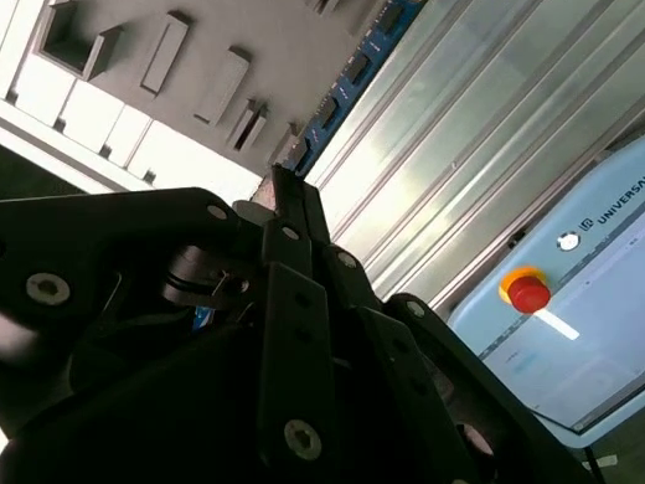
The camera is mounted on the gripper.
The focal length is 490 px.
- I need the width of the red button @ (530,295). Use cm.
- about 2.7 cm
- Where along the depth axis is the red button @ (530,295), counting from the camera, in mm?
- about 381 mm
